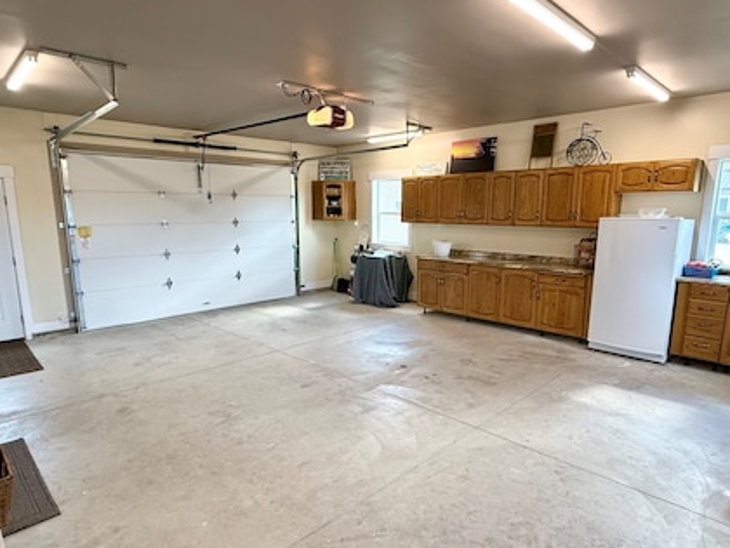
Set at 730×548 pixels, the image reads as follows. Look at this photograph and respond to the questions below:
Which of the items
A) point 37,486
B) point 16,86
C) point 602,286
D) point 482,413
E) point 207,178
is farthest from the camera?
point 207,178

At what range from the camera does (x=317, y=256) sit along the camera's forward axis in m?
8.67

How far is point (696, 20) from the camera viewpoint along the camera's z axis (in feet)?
9.28

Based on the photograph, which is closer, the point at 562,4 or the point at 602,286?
the point at 562,4

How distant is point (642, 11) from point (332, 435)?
332cm

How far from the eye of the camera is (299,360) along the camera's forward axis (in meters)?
4.69

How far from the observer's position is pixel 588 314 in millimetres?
5135

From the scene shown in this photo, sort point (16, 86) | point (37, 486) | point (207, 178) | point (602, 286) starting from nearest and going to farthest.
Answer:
point (37, 486), point (16, 86), point (602, 286), point (207, 178)

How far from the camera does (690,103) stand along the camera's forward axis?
470cm

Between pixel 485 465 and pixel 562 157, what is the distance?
170 inches

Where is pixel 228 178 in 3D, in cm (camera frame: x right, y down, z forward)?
(-214, -149, 723)

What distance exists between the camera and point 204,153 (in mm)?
6951

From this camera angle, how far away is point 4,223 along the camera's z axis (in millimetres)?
5344

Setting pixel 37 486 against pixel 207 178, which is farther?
pixel 207 178

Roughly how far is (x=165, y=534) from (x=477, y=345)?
3831mm

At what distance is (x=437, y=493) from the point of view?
2504mm

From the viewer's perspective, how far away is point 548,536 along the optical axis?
216cm

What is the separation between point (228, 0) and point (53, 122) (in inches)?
166

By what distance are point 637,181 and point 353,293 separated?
443cm

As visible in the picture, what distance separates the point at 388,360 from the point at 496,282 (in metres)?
2.11

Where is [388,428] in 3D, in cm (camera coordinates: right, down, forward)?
(18, 113, 324)

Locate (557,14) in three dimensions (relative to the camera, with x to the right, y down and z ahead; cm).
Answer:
(113, -151, 268)

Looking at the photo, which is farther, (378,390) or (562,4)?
(378,390)
